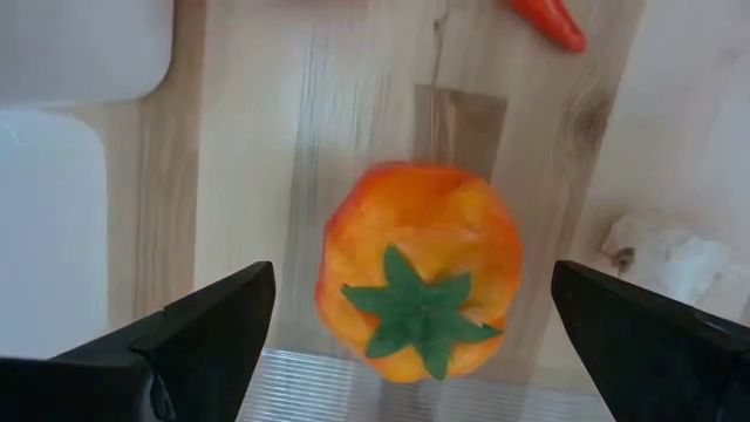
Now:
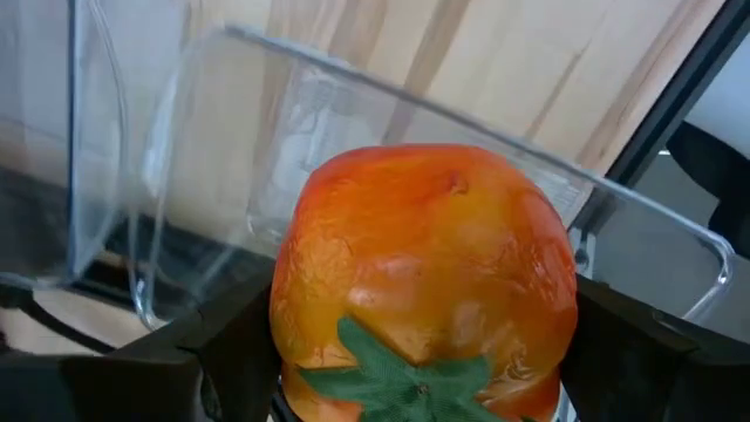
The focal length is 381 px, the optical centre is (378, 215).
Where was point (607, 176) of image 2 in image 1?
out of view
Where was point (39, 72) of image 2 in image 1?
out of view
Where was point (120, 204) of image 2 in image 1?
out of view
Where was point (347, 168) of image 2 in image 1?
moved
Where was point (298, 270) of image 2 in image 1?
moved
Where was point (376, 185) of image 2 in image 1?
moved
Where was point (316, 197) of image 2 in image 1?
moved
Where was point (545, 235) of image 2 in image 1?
moved
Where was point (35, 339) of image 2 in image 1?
out of view
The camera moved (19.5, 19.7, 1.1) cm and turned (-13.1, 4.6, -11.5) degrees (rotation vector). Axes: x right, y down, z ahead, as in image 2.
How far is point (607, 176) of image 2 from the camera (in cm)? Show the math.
Match in image 1: out of view, so can't triangulate
Depth by eye ≈ 24.8 cm
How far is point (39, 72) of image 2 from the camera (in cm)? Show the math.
Match in image 1: out of view, so can't triangulate
Depth by eye ≈ 23.3 cm
